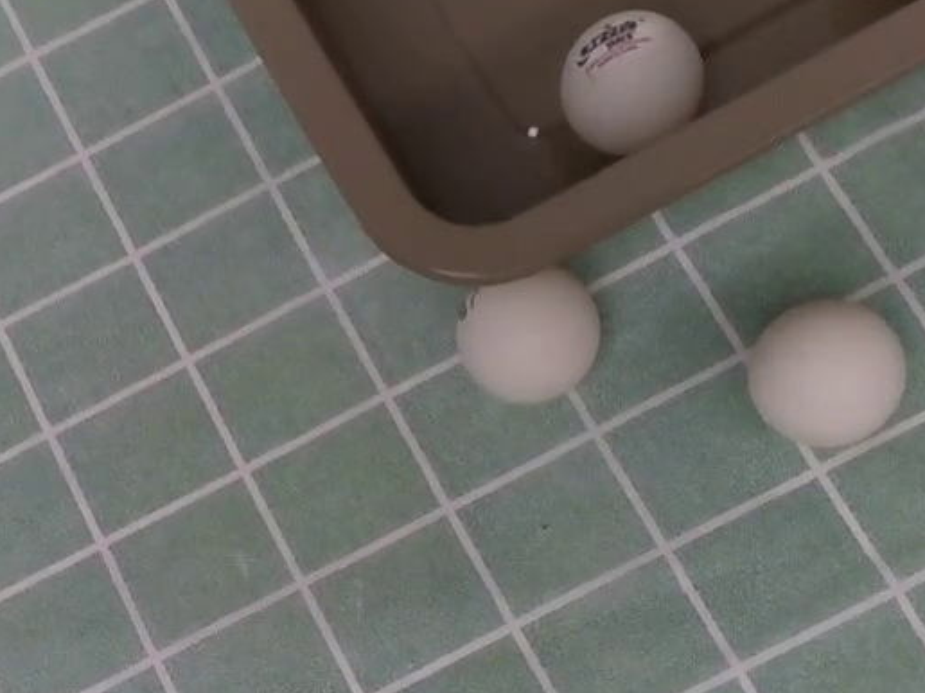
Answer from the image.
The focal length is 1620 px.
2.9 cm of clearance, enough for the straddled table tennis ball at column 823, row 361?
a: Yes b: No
b

